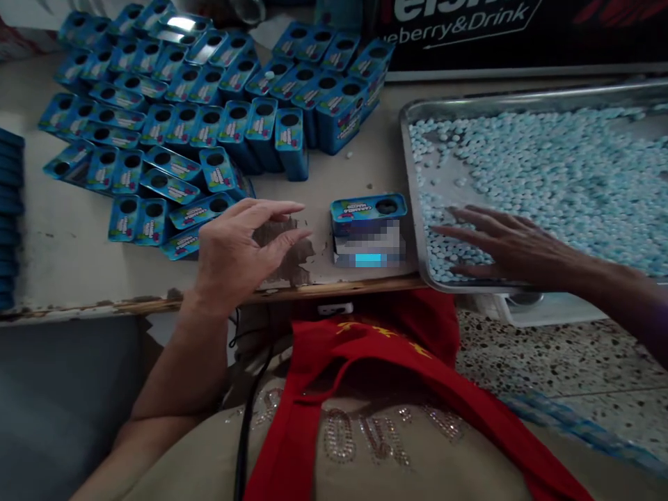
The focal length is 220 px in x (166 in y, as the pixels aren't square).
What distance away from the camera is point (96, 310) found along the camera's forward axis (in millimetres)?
329

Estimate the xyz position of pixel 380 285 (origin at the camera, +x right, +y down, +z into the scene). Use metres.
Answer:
(0.069, 0.070, 0.342)

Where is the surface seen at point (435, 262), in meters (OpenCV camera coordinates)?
(0.148, 0.023, 0.341)

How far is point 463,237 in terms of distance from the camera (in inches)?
11.92

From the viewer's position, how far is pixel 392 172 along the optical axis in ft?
1.26

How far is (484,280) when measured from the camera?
1.094 ft

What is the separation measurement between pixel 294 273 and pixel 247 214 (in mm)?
189

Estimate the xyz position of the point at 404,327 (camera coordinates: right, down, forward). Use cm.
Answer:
(12.2, 17.9, 39.7)

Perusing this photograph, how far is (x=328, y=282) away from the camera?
1.132 ft

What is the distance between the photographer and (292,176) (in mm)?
363

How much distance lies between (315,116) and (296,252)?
25.1cm

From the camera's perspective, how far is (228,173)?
0.28 m

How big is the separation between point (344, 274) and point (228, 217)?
216mm

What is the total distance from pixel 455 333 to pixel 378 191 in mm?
365

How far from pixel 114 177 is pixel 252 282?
0.939ft

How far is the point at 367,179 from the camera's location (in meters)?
0.37

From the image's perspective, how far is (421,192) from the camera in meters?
0.36

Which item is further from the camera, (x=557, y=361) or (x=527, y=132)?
(x=557, y=361)

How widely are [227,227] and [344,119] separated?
10.75 inches
